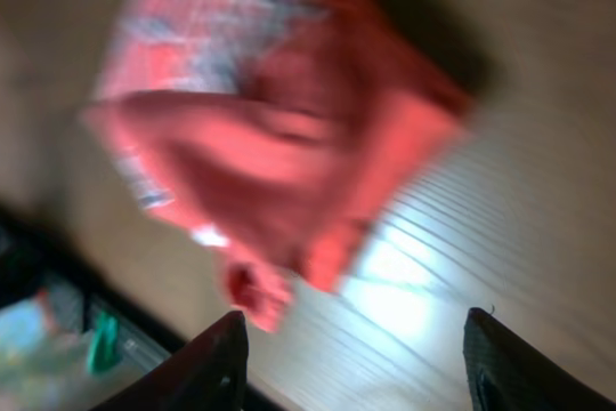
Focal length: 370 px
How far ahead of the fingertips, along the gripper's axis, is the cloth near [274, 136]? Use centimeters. Roughly 6.3 cm
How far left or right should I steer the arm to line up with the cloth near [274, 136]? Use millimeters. 30 mm left
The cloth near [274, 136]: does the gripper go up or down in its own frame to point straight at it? Up
